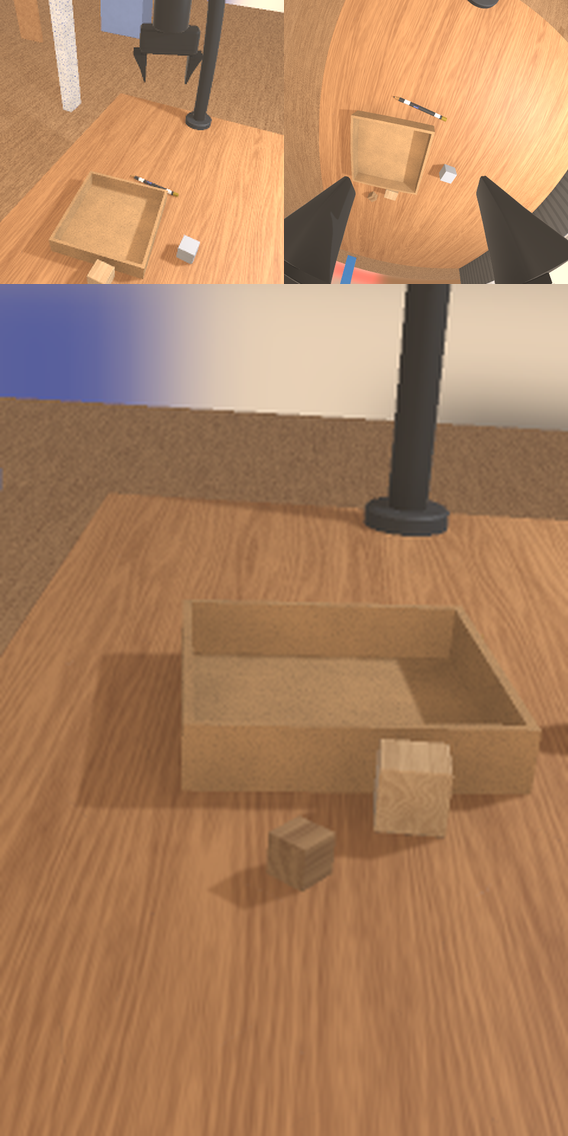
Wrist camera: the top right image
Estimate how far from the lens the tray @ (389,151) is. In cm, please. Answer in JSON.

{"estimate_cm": 43.0}

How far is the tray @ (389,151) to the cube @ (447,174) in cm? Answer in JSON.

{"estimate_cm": 18.1}

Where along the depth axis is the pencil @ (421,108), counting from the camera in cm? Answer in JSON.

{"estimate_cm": 36.8}

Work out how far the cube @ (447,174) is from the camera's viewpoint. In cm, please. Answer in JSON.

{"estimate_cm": 42.7}

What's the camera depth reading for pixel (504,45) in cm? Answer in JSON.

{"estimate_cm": 29.8}

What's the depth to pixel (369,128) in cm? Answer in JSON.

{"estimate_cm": 39.7}

